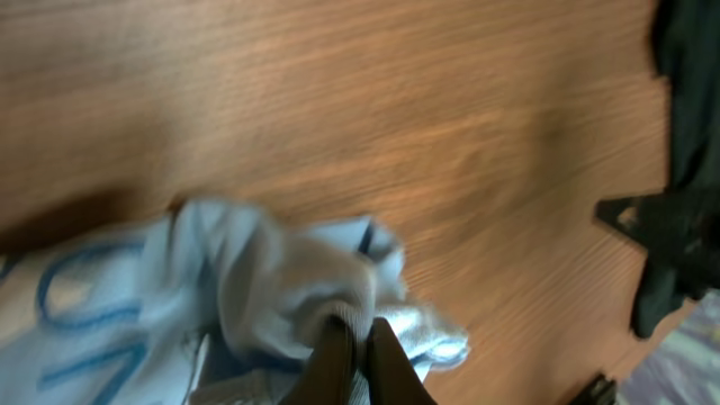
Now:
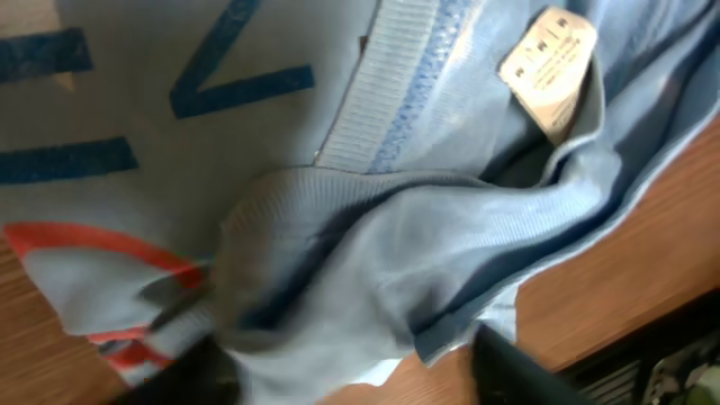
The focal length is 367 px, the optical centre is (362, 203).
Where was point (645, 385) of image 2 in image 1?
out of view
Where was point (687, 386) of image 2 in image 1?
out of view
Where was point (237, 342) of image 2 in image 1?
on the gripper
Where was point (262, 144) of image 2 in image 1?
out of view
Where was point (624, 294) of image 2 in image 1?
out of view
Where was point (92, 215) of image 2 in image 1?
out of view
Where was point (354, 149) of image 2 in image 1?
out of view
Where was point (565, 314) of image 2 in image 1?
out of view
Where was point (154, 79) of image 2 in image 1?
out of view
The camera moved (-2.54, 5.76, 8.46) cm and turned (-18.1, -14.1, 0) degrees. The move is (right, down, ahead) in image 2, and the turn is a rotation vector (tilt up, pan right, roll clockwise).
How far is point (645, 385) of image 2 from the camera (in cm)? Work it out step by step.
Same point in image 1: out of view, so can't triangulate
Estimated depth: about 31.3 cm
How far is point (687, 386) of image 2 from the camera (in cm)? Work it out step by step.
Same point in image 1: out of view, so can't triangulate
Estimated depth: about 31.5 cm
